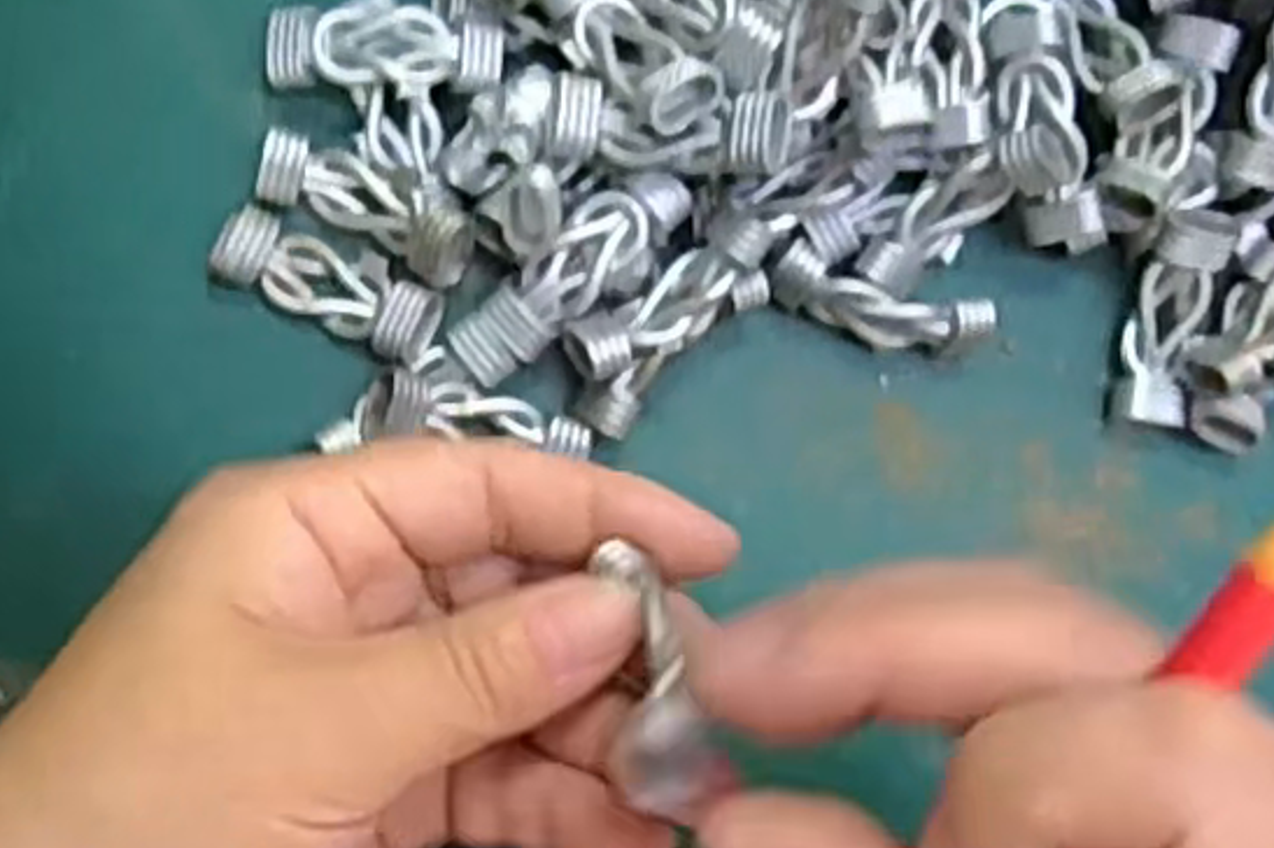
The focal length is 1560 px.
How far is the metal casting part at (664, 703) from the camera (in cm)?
23.0
